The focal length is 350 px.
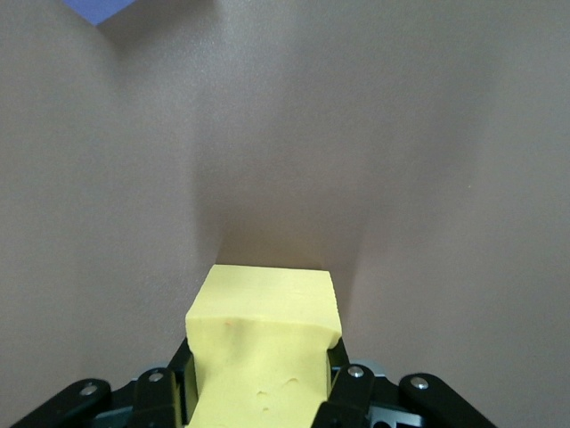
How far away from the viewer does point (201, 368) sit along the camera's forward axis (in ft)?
0.413

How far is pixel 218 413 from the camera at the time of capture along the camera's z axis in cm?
12.6

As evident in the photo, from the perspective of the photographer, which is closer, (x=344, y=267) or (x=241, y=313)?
(x=241, y=313)

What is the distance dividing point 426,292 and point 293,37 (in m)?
0.152

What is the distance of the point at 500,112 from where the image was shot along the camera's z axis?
0.175 m

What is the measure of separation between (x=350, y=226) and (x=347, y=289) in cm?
3.5

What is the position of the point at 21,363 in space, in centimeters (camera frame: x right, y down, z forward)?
(-14.6, 8.1, 18.8)

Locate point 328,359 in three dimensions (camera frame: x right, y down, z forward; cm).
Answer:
(1.5, 5.3, 12.7)

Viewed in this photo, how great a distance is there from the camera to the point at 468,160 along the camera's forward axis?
0.180 meters

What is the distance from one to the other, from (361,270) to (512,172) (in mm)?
96

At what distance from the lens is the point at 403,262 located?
0.189 m

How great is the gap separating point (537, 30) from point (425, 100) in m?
0.063

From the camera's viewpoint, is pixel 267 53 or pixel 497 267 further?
pixel 497 267

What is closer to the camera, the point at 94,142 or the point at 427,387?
the point at 427,387

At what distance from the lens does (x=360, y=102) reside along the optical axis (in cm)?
17.2

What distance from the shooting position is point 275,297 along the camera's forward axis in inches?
5.59

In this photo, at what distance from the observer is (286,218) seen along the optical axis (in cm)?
18.2

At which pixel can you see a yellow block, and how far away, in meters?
[267, 330], 0.124 meters
